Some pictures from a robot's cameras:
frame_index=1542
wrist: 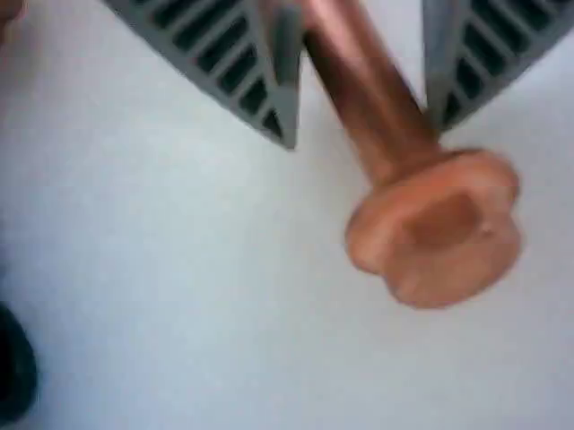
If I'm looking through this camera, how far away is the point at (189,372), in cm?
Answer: 15.0 cm
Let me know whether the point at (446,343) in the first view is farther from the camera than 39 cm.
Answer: no
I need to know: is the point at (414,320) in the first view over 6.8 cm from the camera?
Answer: yes
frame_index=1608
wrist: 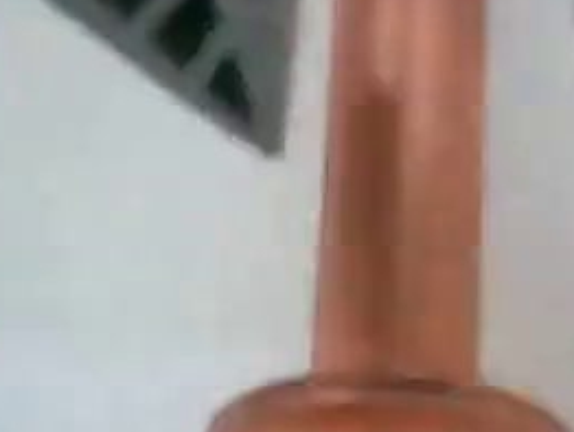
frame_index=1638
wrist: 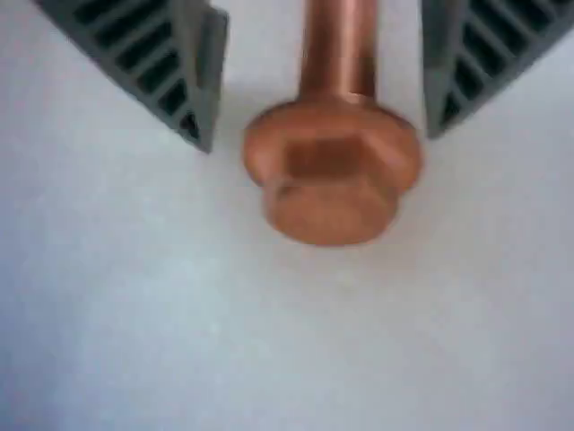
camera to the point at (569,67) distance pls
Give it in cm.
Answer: 10.2 cm
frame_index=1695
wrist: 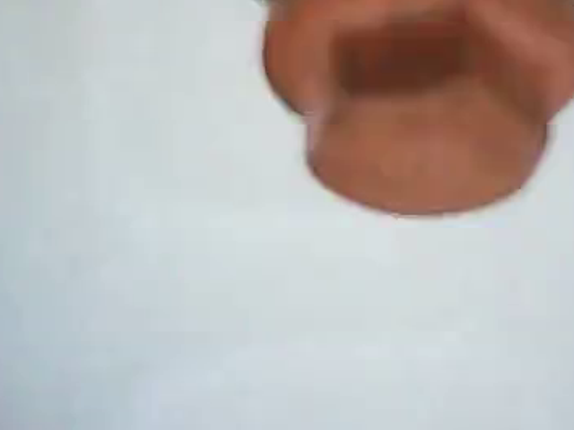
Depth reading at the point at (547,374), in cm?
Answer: 24.0 cm
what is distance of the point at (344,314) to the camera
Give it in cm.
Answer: 22.4 cm
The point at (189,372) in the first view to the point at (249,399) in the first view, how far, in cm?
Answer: 2.6 cm
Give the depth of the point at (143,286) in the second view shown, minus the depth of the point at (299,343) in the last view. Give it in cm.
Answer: -8.5 cm
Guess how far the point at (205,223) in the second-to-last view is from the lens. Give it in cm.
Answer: 12.7 cm
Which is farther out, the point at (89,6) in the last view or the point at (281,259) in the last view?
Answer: the point at (281,259) in the last view
